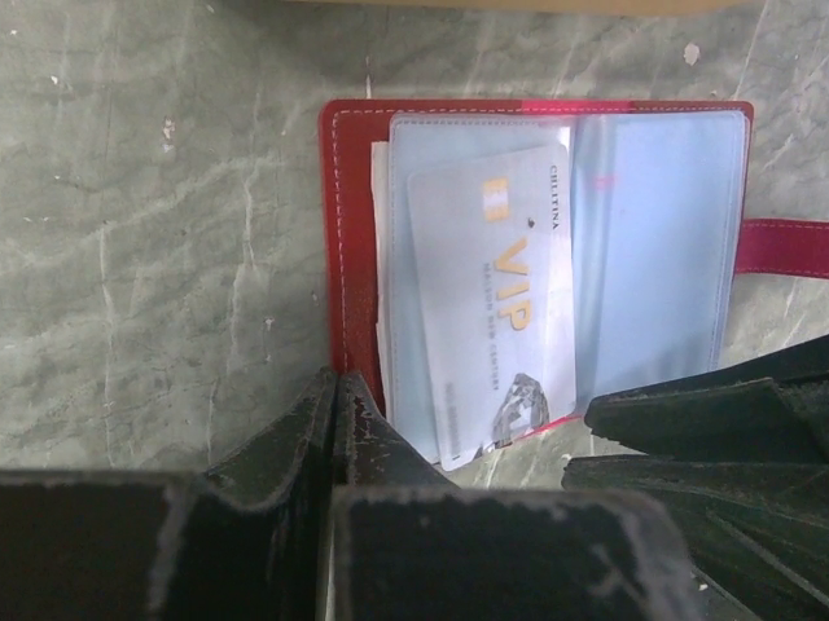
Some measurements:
Prompt: If the hand sits mid-frame, which side of it, left or right, has less room to spare because of the card holder at (540, 259)?
[a] left [b] right
Response: b

Prompt: With respect to the VIP card at (495, 305), does a rightward slide of the gripper in the camera image move it away from it or toward it?
[a] toward it [b] away from it
Response: a

